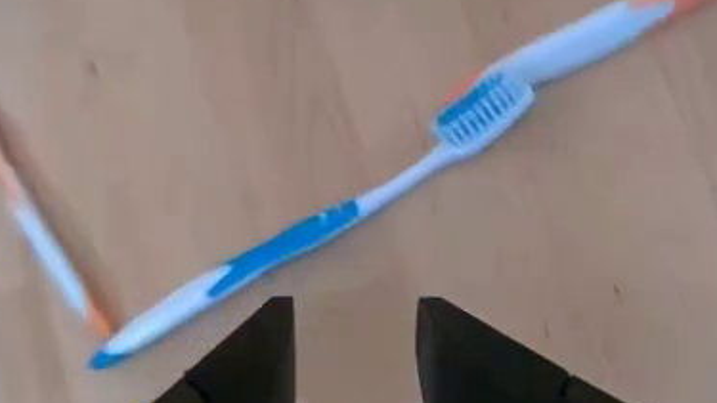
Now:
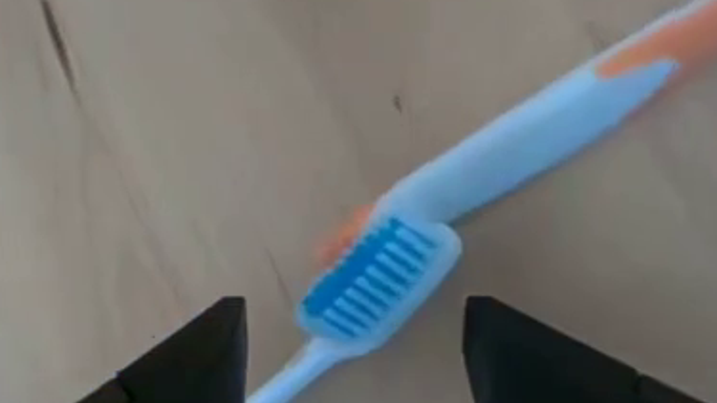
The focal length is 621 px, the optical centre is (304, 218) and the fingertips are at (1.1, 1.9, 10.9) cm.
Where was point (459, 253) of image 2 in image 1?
[532, 102]
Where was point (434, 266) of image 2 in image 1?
[519, 105]
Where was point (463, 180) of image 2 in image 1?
[540, 61]
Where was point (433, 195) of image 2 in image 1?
[521, 67]
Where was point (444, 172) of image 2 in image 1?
[529, 55]
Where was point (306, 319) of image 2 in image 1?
[438, 128]
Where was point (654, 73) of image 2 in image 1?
[662, 9]
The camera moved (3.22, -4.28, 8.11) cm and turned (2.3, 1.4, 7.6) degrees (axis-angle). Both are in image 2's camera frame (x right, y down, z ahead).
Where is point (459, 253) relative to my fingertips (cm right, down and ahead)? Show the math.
Same point in image 1: (532, 102)
Lens distortion: small
Corrected for the turn = (532, 102) rotated by (-2.3, -1.4, -7.6) degrees = (498, 101)
Shift in y = 101 - 253 = -152 px
Pixels from centre = 101 - 218 = -117 px
Depth = (focal length * move down - pixels from centre * move ahead) / shift = (621 * (-4.28) - (-117) * 8.11) / (-152) = (-2657.88 - (-948.87)) / (-152) = -1709.01 / (-152) = 11.2 cm
Right of the camera = (x - centre x) * depth / focal length = (459 - 304) * 11.2 / 621 = 2.8 cm
Down from the camera = (y - centre y) * depth / focal length = (253 - 218) * 11.2 / 621 = 0.6 cm
Offset = (right, down, depth) - fingertips = (2.8, 0.6, 11.2) - (1.1, 1.9, 10.9) = (1.7, -1.3, 0.3) cm
Would closing now pinch that exact spot? maybe
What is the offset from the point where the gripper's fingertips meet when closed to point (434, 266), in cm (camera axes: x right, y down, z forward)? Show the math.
Same point in image 1: (519, 105)
Lens distortion: small
Corrected for the turn = (519, 105) rotated by (-2.3, -1.4, -7.6) degrees = (486, 105)
Shift in y = 105 - 266 = -161 px
Pixels from centre = 105 - 218 = -113 px
Depth = (focal length * move down - pixels from centre * move ahead) / shift = (621 * (-4.28) - (-113) * 8.11) / (-161) = (-2657.88 - (-916.43)) / (-161) = -1741.45 / (-161) = 10.8 cm
Right of the camera = (x - centre x) * depth / focal length = (434 - 304) * 10.8 / 621 = 2.3 cm
Down from the camera = (y - centre y) * depth / focal length = (266 - 218) * 10.8 / 621 = 0.8 cm
Offset = (right, down, depth) - fingertips = (2.3, 0.8, 10.8) - (1.1, 1.9, 10.9) = (1.2, -1.1, -0.1) cm
Would closing now pinch that exact spot? yes
